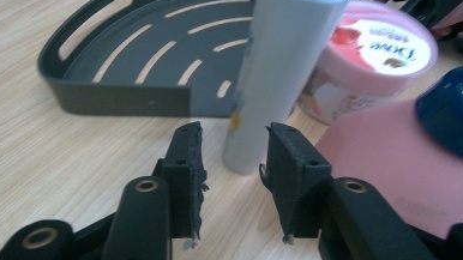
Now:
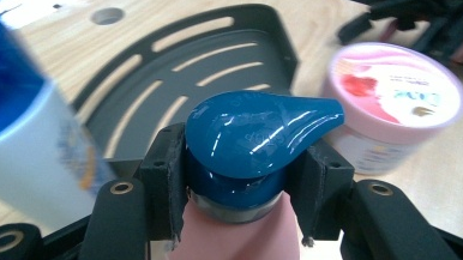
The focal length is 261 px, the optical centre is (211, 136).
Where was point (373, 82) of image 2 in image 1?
[357, 33]
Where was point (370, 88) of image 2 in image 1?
[353, 38]
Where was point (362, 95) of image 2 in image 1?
[345, 44]
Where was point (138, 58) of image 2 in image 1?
out of view
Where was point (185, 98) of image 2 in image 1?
[175, 44]
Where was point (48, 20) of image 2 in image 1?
out of view
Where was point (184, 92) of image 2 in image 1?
[174, 38]
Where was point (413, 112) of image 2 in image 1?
[388, 62]
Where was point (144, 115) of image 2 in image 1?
[132, 55]
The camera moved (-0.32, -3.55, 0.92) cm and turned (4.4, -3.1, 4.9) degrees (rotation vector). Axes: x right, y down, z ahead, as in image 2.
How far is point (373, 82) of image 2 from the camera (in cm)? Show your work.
In image 1: (357, 33)
Lens distortion: small
With the camera's turn undone = (357, 33) rotated by (-4.4, 3.1, -4.9) degrees = (363, 40)
Parallax in y = 40 − 82 = -42 px
Pixels from centre = 40 − 136 = -96 px
Depth = (focal length × move down − pixels from centre × move ahead) ÷ parallax = (261 × (-3.55) − (-96) × 0.92) ÷ (-42) = (-926.55 − (-88.32)) ÷ (-42) = -838.23 ÷ (-42) = 20.0 cm
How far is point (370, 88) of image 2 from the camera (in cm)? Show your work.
In image 1: (353, 38)
Lens distortion: small
With the camera's turn undone = (353, 38) rotated by (-4.4, 3.1, -4.9) degrees = (359, 45)
Parallax in y = 45 − 88 = -43 px
Pixels from centre = 45 − 136 = -91 px
Depth = (focal length × move down − pixels from centre × move ahead) ÷ parallax = (261 × (-3.55) − (-91) × 0.92) ÷ (-43) = (-926.55 − (-83.72)) ÷ (-43) = -842.83 ÷ (-43) = 19.6 cm
